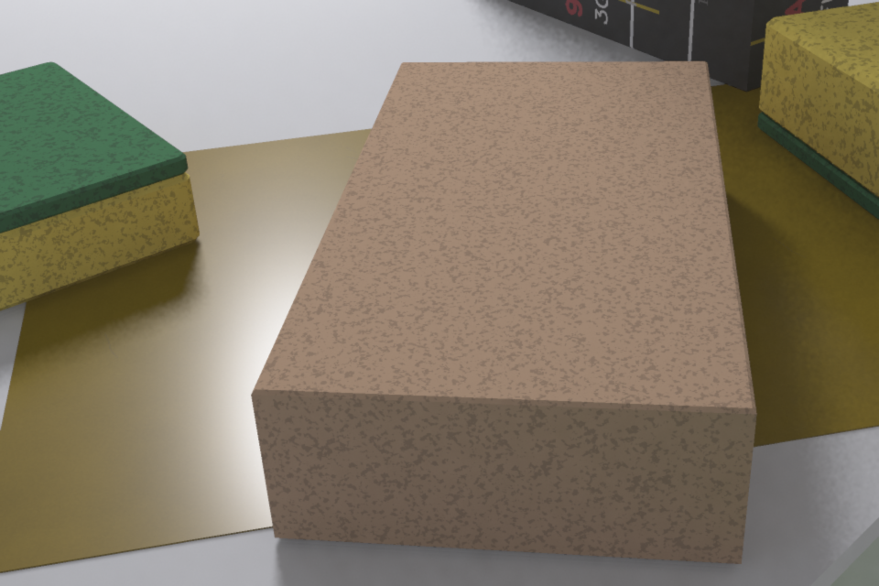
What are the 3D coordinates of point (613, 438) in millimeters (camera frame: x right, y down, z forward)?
(34, 28, 235)

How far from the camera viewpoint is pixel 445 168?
32.4 cm

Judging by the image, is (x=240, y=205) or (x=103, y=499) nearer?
(x=103, y=499)

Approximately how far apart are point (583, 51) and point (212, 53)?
0.531 ft

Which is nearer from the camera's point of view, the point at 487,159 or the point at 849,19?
the point at 487,159

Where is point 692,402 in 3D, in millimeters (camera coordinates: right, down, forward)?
(48, 21, 230)

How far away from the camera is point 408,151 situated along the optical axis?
335mm

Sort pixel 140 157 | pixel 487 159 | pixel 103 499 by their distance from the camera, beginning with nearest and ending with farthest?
1. pixel 103 499
2. pixel 487 159
3. pixel 140 157

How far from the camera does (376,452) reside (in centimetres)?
24.5

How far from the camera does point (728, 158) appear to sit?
1.349 feet

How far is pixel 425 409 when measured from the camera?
0.237m

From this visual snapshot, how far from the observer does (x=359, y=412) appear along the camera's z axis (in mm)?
240

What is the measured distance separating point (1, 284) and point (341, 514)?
0.147m

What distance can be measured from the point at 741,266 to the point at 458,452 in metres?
0.142

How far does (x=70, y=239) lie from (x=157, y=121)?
0.126m

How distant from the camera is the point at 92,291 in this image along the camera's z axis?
0.357 metres

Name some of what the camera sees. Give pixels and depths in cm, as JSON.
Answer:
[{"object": "box", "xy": [521, 324], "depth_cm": 25.6}]

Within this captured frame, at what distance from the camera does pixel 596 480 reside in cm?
24.0
